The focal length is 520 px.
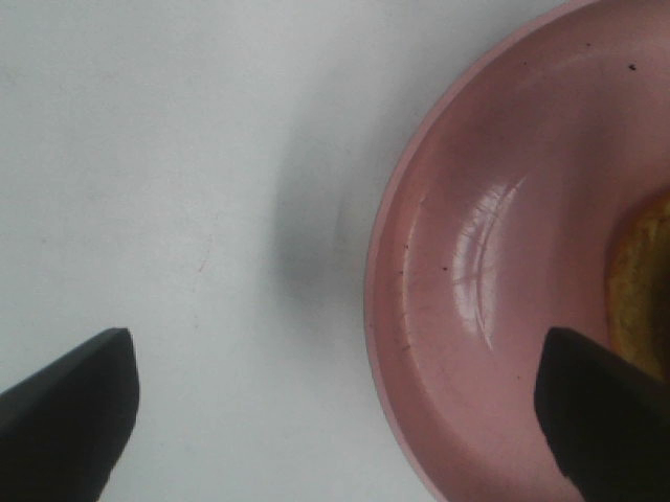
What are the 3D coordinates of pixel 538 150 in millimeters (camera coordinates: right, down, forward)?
(73, -29, 188)

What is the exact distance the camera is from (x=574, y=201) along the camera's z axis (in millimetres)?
192

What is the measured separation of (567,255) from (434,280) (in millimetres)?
50

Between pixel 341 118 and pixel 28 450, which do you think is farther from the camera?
pixel 341 118

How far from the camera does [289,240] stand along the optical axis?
0.200m

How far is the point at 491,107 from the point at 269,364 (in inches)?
4.96

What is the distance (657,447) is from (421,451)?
120 millimetres

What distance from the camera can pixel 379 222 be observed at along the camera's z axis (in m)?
0.188

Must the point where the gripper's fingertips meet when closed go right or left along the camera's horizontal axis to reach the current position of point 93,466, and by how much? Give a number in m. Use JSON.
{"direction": "left", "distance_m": 0.046}

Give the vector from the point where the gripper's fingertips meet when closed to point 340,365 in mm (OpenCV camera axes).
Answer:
(2, 21, 84)

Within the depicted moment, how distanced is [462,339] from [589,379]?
0.332 feet

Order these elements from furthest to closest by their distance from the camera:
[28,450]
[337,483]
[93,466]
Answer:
[337,483] → [93,466] → [28,450]

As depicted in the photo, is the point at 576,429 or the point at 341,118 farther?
the point at 341,118

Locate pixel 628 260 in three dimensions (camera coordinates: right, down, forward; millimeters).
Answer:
(100, 10, 179)

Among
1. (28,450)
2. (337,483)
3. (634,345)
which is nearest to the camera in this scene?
(28,450)

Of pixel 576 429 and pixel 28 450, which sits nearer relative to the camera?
pixel 28 450

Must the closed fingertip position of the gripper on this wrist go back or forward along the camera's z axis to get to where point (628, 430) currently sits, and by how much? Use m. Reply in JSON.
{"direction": "back", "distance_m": 0.033}

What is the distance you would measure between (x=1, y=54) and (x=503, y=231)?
19.6 centimetres

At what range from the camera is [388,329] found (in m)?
0.192

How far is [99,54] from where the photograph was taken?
19.3cm

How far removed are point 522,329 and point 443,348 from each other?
3.2 cm

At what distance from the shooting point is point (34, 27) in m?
0.192

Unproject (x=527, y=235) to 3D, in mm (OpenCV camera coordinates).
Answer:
(72, 2, 197)

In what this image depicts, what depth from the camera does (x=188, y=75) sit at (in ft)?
0.638

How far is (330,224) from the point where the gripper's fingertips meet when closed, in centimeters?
8.6

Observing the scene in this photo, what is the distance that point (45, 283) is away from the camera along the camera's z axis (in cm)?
20.0

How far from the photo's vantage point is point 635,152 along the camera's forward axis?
0.183m
